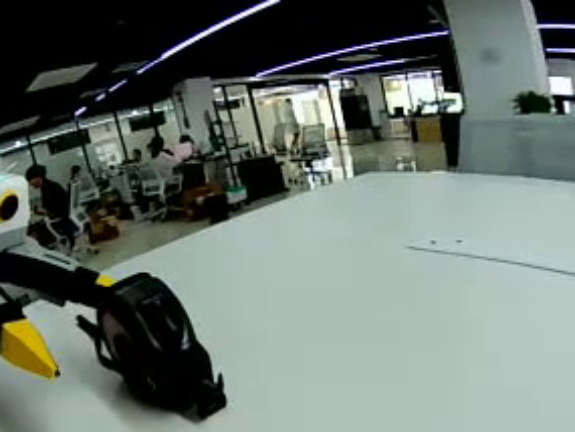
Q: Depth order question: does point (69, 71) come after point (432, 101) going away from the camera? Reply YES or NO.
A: NO
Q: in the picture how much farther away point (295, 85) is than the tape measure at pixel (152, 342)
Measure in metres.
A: about 5.55 m
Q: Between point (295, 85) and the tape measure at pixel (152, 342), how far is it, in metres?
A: about 5.87 m
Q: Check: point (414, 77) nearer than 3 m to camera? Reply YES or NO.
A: NO
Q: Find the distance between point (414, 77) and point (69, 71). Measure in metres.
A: about 4.47 m
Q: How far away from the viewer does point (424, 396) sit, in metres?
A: about 0.24 m
